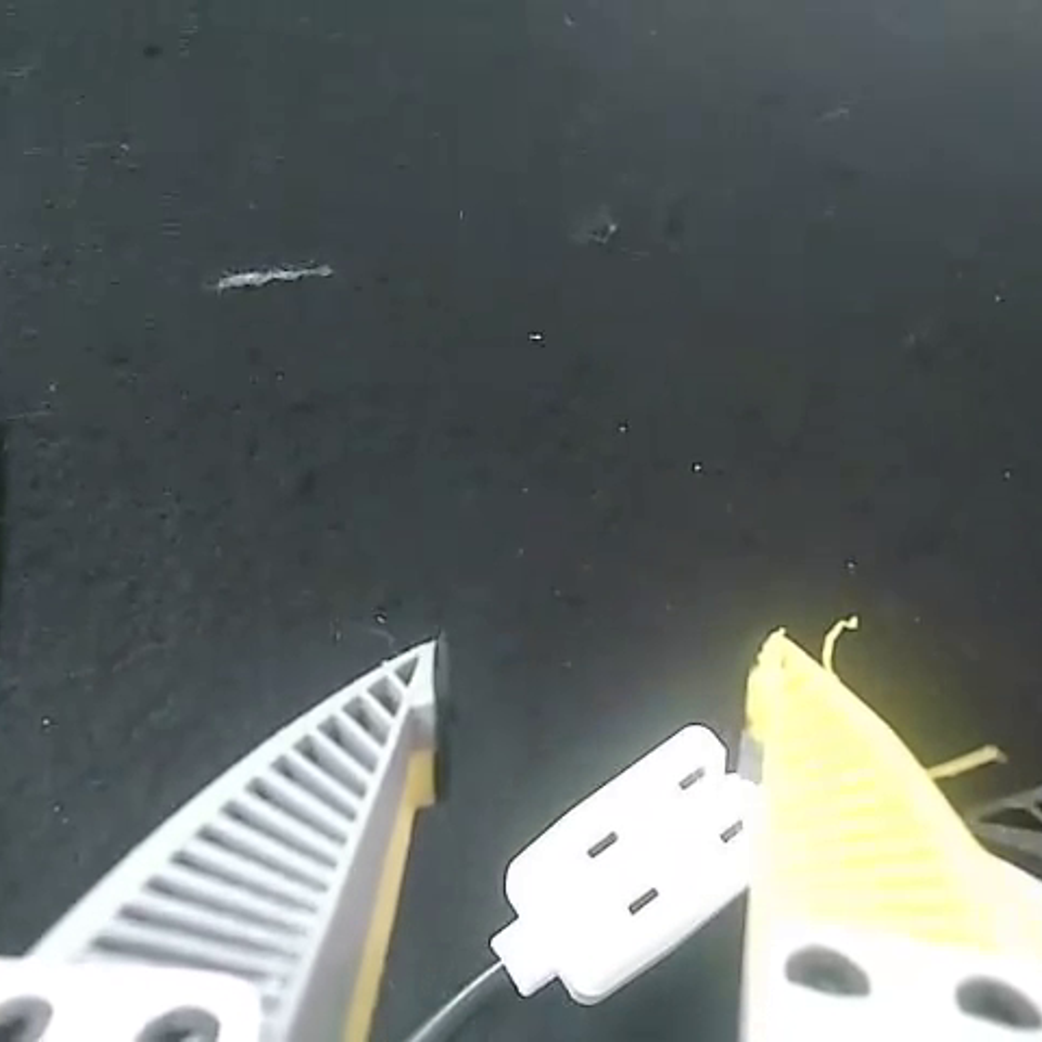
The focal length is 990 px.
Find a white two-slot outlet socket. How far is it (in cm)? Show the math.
Pixel: (628, 860)
Edges: (577, 807), (677, 945)
Apparent size = √((677 − 577)² + (945 − 807)²) = 170 px
Physical size ≈ 3.0 cm
Depth = focal length × physical size ÷ apparent size = 990 × 3.0 ÷ 170 = 17.5 cm
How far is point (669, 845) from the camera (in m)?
0.18
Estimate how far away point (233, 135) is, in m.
0.33
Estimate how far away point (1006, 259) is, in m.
0.32
